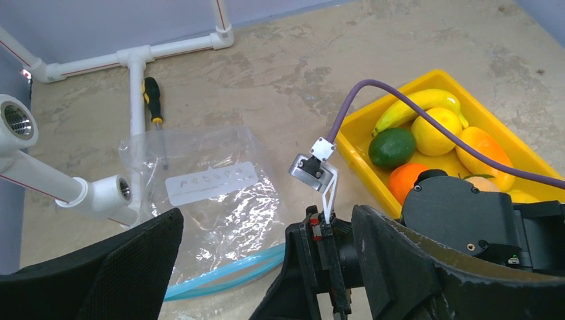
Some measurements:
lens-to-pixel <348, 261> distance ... 25.3 cm
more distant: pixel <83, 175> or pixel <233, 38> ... pixel <233, 38>
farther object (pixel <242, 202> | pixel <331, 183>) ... pixel <242, 202>
